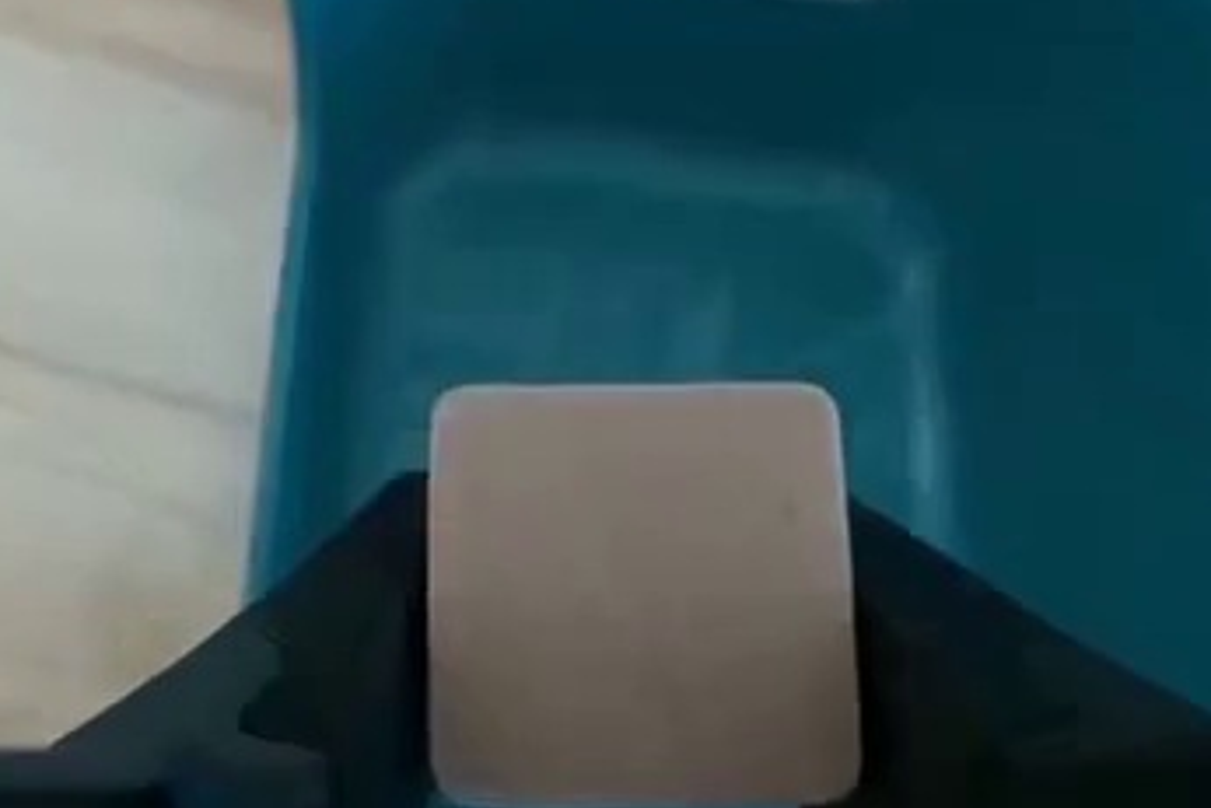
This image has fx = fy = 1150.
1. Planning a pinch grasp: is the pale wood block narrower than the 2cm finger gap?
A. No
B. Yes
A
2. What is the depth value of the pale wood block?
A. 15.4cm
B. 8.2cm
B
